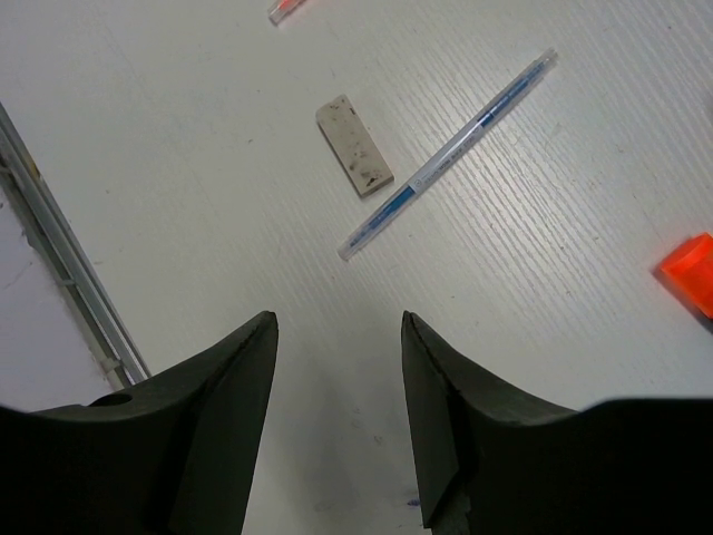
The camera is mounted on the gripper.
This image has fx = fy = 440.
(1) If this image is rotated 90 degrees counterclockwise, would the blue pen at pixel x=446, y=156 end up above or below the gripper?
Solution: above
(2) Gripper shoves the blue pen at pixel x=446, y=156 sideways, camera view: which way does it go, right or left?
Solution: right
